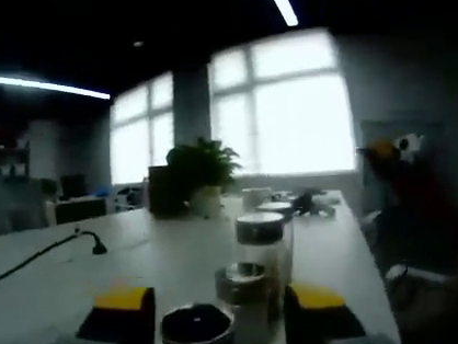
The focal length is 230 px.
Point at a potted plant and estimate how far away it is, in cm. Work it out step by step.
Position in the image: (201, 168)
Endpoints: (167, 158), (225, 185)
Apparent span = sqrt((225 - 167)^2 + (185 - 158)^2) = 64 px
Real span ≈ 33.5 cm
Distance from the camera = focal length * real span / apparent span = 230 * 33.5 / 64 = 120.4 cm
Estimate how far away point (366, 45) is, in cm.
192.2
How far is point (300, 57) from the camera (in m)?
2.381
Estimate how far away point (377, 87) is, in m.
1.951
